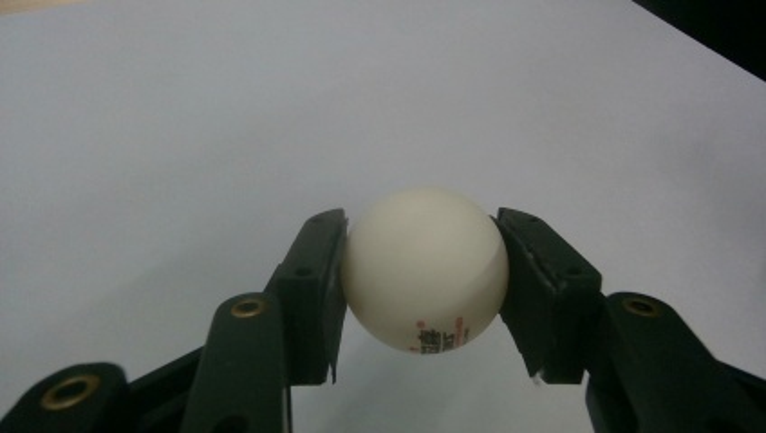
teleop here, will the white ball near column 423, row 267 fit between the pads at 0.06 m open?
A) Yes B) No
A
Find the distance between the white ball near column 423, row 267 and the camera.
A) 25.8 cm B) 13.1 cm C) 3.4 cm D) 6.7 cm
D
